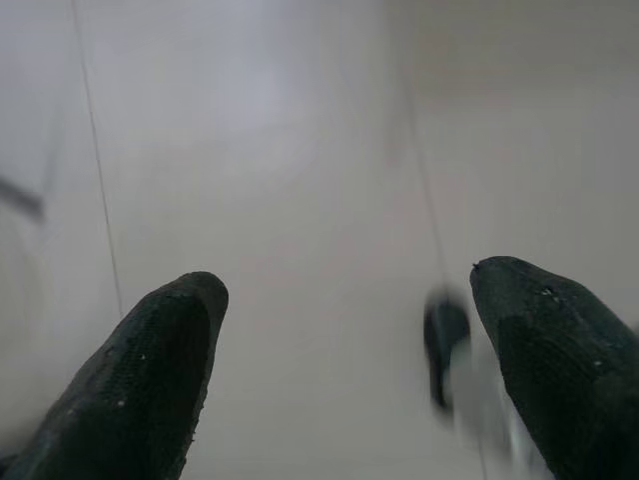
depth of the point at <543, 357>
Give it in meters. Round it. 0.07 meters.
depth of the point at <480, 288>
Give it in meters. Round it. 0.10 meters.
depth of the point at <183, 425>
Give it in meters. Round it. 0.07 meters.
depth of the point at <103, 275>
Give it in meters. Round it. 0.69 meters.
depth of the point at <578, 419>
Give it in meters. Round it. 0.06 meters.
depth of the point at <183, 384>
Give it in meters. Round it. 0.07 meters.
